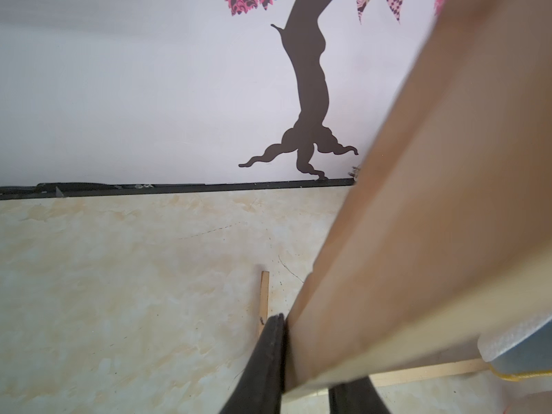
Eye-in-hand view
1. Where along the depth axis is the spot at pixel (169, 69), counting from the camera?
The camera is separated from the spot at pixel (169, 69) by 333 mm.
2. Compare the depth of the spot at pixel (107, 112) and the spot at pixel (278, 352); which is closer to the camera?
Of the spot at pixel (107, 112) and the spot at pixel (278, 352), the one in front from the camera's view is the spot at pixel (278, 352).
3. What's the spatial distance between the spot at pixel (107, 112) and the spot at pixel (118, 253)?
The 3D distance between the spot at pixel (107, 112) and the spot at pixel (118, 253) comes to 197 mm.
